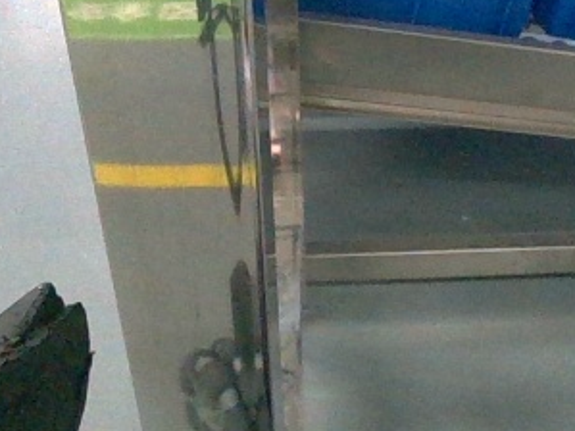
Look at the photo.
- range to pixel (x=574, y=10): 83.8 cm.
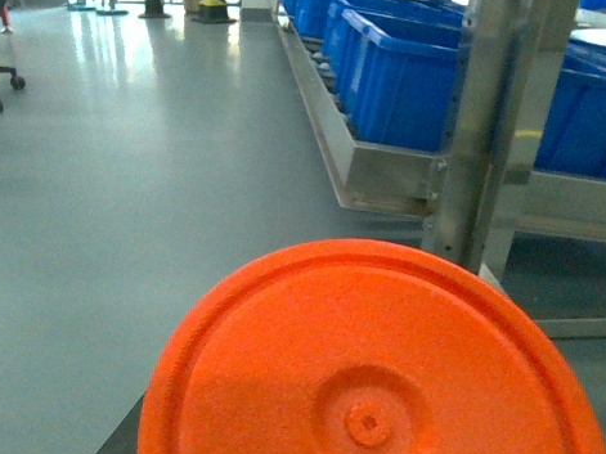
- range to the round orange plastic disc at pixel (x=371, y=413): 6.6 cm.
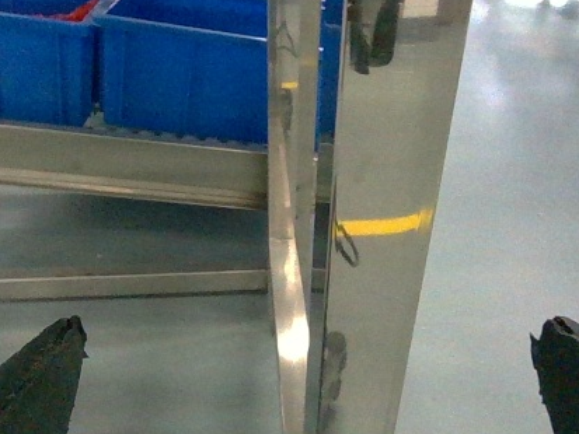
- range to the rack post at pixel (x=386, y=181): 19.9 cm.
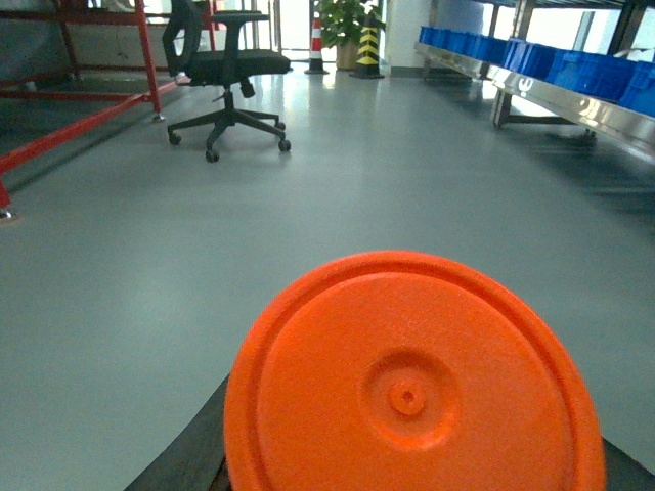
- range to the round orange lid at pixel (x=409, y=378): 6.8 cm.
